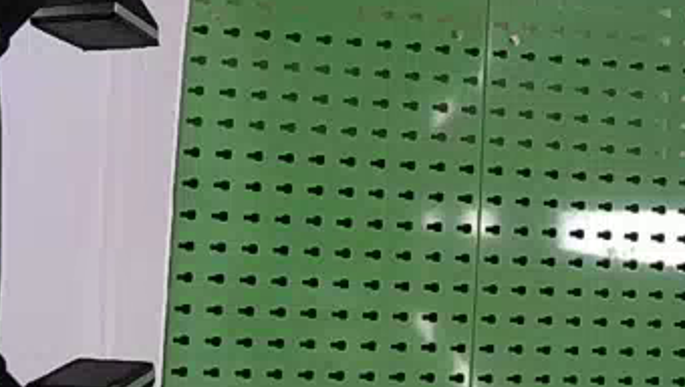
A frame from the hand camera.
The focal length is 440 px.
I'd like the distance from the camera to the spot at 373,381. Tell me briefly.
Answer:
70.1 cm, roughly.
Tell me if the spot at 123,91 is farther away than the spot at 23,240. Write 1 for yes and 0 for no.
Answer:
1
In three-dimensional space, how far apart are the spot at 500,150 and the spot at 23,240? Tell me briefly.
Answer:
Straight line: 65.1 cm.
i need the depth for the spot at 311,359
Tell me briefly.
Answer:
69.8 cm or so.
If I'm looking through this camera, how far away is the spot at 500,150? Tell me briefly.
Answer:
72.4 cm or so.
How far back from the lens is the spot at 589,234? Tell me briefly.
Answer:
72.2 cm, roughly.
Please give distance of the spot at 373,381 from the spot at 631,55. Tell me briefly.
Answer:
About 71.7 cm.
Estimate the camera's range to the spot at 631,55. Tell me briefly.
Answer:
Roughly 74.0 cm from the viewpoint.
